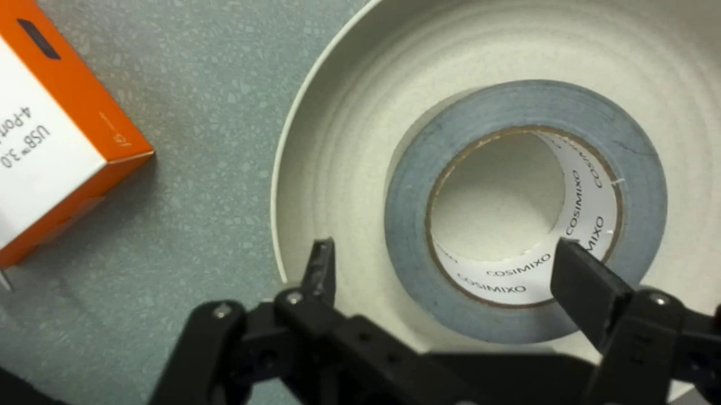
measured depth of the surface at (x=666, y=83) (inches): 8.0
3D dist the surface at (x=368, y=167) to the surface at (x=16, y=184) (inches): 6.8
depth to the surface at (x=261, y=130) (inches): 9.1
far object the surface at (x=16, y=184) vs the surface at (x=609, y=123): surface at (x=16, y=184)
depth at the surface at (x=520, y=306) (inches): 7.4
